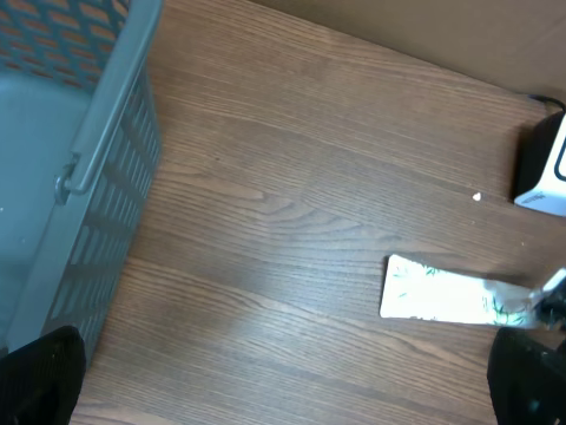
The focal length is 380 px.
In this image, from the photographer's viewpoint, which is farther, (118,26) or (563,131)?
(563,131)

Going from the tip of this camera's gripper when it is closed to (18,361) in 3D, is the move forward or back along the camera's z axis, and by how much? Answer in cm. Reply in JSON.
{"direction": "back", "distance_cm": 2.1}

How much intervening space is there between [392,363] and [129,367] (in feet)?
1.038

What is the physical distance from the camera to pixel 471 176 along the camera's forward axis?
0.533 m

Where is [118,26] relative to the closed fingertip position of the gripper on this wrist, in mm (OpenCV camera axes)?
(-136, -189, 223)

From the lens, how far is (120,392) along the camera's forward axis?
431 mm

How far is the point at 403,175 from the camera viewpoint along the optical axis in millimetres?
520

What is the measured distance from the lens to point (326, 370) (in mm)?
466

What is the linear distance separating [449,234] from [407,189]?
83 millimetres

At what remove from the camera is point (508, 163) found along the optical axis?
1.784 feet

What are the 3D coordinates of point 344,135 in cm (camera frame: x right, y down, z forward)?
(8.3, -10.4, 51.7)

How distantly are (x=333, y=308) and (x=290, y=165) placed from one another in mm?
189

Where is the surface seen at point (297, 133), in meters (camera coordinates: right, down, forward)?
(0.020, -0.104, 0.509)

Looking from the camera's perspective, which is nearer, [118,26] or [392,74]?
[118,26]

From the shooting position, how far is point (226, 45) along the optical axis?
1.693ft

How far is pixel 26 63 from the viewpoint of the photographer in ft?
1.435

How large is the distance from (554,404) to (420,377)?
46.7 cm

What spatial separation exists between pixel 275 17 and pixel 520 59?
0.331 metres

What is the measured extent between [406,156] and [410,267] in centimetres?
15.0

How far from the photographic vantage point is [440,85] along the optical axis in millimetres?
549

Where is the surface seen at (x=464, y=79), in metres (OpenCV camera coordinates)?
(0.264, -0.193, 0.556)

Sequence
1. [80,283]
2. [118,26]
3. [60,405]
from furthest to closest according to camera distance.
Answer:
1. [118,26]
2. [80,283]
3. [60,405]

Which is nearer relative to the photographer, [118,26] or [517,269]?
[118,26]

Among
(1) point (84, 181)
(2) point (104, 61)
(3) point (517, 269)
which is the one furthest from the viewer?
(3) point (517, 269)

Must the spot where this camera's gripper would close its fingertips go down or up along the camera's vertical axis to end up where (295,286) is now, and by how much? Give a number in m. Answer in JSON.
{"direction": "down", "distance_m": 0.058}

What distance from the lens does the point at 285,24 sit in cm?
53.3

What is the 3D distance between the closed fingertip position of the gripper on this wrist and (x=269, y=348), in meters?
0.388
